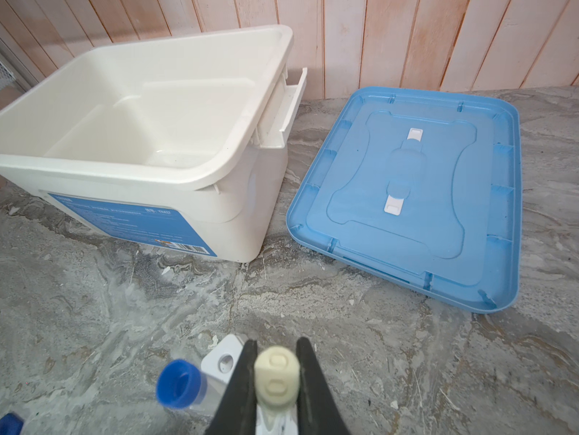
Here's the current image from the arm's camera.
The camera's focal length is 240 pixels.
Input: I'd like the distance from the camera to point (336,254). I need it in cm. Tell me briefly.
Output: Roughly 29.3cm.
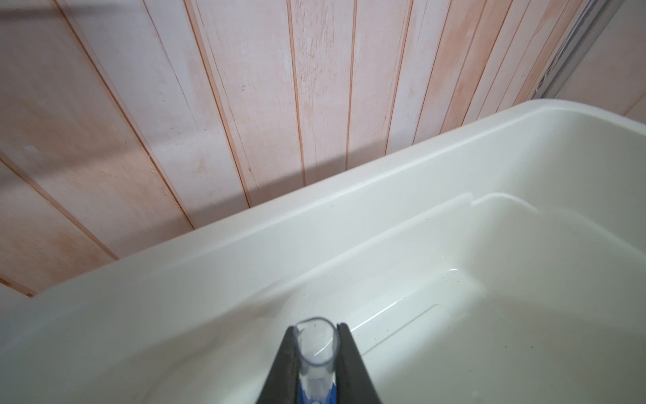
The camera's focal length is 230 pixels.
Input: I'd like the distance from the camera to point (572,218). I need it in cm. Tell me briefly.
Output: Roughly 16.5cm.
